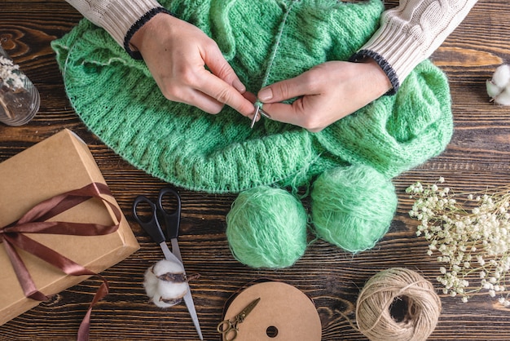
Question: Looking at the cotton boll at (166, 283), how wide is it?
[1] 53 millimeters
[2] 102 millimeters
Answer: 1

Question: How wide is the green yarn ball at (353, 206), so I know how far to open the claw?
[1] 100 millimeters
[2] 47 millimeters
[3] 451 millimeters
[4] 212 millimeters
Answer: 1

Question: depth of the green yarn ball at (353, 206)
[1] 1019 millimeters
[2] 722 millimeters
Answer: 2

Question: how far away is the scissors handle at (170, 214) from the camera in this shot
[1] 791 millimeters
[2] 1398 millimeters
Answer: 1

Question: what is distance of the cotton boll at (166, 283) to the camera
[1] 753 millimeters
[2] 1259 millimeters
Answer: 1

